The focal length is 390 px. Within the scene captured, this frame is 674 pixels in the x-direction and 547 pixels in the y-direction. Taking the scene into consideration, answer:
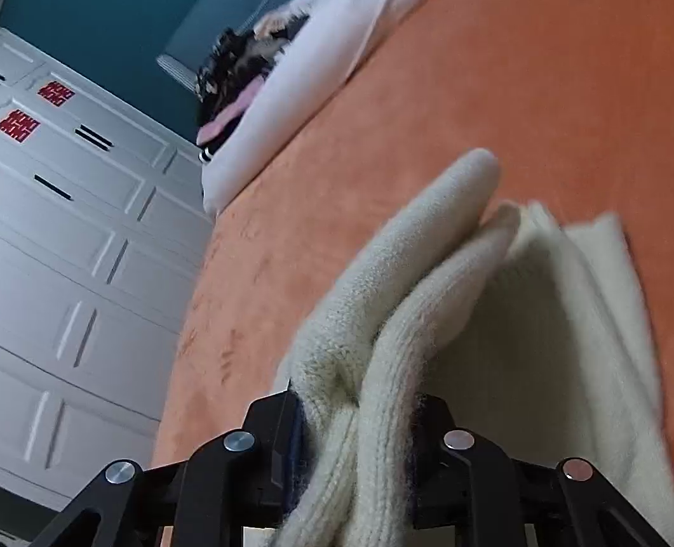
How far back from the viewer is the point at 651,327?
0.176 meters

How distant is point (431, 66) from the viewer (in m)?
0.575

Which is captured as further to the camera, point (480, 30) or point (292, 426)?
point (480, 30)

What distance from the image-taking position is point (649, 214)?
203 mm

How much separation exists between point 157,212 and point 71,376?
36.32 inches

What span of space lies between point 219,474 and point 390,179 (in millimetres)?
471

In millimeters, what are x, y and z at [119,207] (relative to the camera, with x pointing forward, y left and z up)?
(1602, 1003, 299)

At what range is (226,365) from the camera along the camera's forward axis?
62.8cm

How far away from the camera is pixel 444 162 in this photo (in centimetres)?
42.1

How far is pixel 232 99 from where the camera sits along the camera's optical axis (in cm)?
121.8

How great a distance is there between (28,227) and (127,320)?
0.578m

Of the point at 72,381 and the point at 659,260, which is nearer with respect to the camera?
the point at 659,260

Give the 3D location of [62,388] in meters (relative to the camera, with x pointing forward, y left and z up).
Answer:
(1.052, 0.929, -0.389)

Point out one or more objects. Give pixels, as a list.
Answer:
- blanket [663, 65]
- sweater [409, 300]

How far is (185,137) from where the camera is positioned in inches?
81.99

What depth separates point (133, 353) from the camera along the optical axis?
4.375 ft

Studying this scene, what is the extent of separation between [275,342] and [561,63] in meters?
0.503

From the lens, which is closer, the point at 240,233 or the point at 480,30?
the point at 480,30
